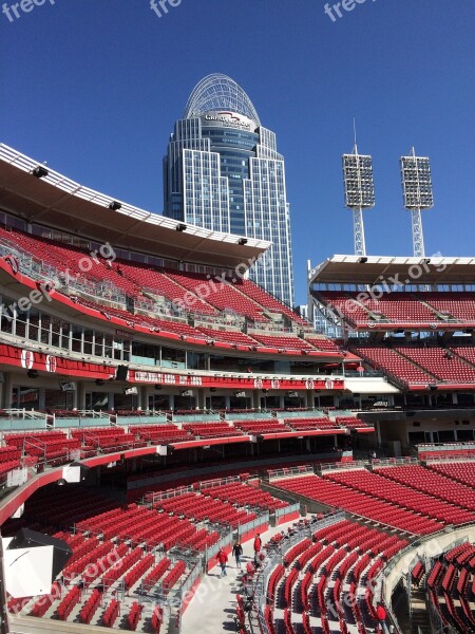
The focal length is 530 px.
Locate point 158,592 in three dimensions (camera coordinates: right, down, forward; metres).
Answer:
(-2.21, 7.71, 14.88)

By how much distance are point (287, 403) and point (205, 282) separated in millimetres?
14306

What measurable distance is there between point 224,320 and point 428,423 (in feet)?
64.9

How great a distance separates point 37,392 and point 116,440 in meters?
5.61

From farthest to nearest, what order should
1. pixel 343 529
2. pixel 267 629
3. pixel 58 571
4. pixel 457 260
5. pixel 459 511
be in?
1. pixel 457 260
2. pixel 459 511
3. pixel 343 529
4. pixel 267 629
5. pixel 58 571

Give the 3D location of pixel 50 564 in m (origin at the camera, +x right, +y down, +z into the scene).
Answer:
(-2.72, 3.60, 7.71)

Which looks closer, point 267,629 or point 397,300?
point 267,629

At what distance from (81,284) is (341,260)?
2991 centimetres

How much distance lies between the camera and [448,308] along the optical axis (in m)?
55.3

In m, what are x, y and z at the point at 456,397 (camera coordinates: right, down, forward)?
(19.51, 7.19, 47.28)

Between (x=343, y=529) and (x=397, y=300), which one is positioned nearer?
(x=343, y=529)

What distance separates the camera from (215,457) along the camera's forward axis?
119 ft

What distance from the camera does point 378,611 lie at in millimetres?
15805

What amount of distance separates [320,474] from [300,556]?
579 inches

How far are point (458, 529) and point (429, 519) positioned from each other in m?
1.66

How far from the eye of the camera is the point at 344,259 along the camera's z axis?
53031 millimetres

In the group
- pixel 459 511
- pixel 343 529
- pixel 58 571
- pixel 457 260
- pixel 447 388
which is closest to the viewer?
pixel 58 571

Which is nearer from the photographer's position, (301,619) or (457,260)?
(301,619)

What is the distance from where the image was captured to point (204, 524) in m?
22.9

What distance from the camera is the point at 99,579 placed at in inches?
574

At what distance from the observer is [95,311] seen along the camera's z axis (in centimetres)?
2716

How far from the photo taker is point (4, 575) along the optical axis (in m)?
7.30

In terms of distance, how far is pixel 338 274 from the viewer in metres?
56.0
